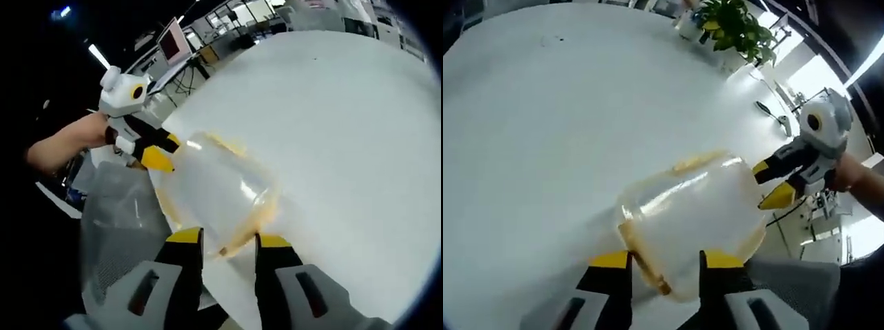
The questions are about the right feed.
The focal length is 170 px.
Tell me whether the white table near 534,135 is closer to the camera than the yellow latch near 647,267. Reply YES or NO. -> NO
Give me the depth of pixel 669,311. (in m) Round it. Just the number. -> 0.14
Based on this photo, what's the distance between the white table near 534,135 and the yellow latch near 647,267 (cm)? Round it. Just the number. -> 20
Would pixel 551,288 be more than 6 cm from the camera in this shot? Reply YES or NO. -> YES
